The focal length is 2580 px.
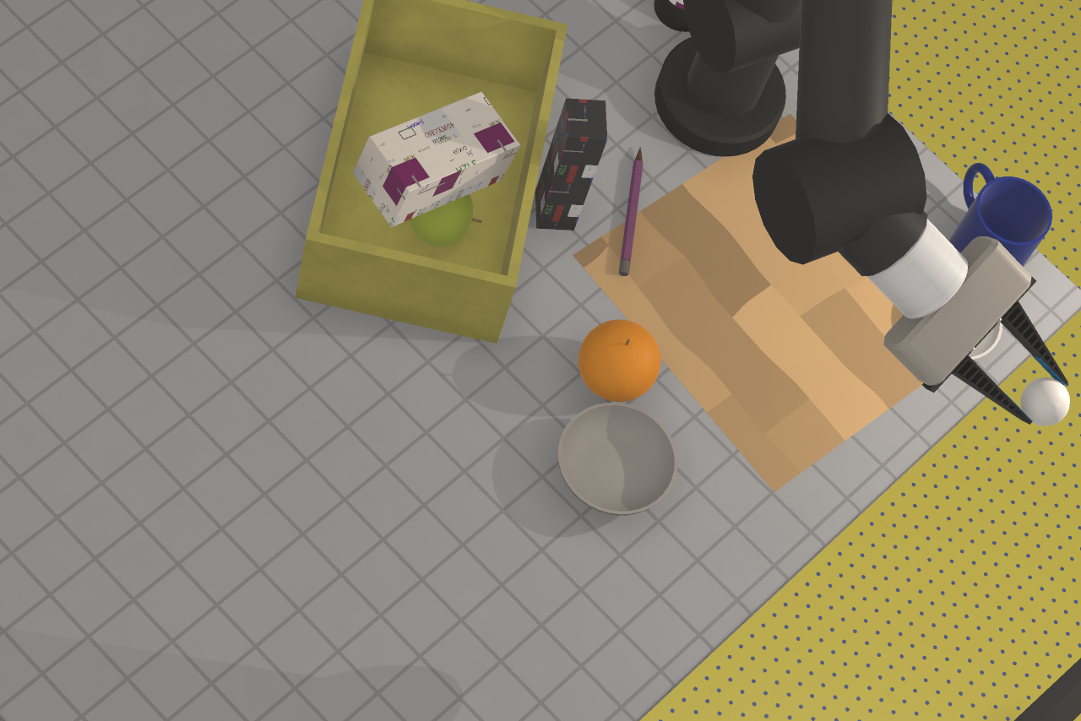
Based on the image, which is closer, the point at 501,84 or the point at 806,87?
the point at 806,87

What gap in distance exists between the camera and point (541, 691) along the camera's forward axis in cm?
235.7

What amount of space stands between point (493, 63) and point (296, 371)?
389mm

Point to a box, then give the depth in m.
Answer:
(571, 164), 2.452 m

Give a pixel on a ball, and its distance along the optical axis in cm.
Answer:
[1045,401], 224.4 cm

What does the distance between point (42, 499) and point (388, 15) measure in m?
0.593

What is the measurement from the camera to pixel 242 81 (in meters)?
2.585

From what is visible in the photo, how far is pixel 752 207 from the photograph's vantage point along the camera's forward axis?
2.619 metres

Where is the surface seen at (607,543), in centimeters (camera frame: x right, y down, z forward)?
(6.3, 17.3, 243.2)

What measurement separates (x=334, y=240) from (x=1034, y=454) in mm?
1431

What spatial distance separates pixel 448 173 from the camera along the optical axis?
2419 mm

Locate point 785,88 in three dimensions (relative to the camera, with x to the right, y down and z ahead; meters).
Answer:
(0.256, -0.284, 2.688)

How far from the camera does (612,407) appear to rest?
8.083ft

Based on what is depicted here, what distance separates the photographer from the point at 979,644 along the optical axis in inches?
132.54

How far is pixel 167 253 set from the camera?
2.488m

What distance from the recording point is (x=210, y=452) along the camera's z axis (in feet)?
7.892

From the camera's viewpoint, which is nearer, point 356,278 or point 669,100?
point 356,278

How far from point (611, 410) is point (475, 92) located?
38.0 cm

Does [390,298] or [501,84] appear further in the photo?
[501,84]
